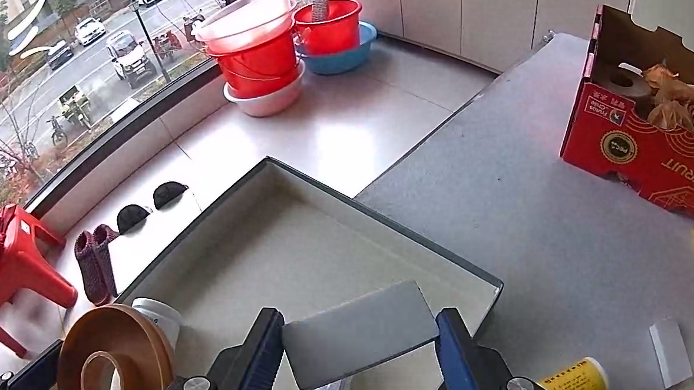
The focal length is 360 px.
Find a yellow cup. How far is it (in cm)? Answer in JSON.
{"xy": [580, 380], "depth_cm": 15.8}
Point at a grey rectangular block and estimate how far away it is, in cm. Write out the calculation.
Pixel: (362, 339)
Opposite edges: (289, 361), (429, 308)
Span in the image = √((429 - 289)² + (361 - 308)²) = 150 px
True span ≈ 5.0 cm
Distance from the camera = focal length × true span / span in the image = 360 × 5.0 / 150 = 12.0 cm
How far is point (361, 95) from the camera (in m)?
1.301
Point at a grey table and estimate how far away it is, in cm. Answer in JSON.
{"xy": [562, 198], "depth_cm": 27.0}
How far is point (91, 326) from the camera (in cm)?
15.0
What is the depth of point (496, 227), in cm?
26.3
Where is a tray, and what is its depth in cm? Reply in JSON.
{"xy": [309, 221], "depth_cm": 28.4}
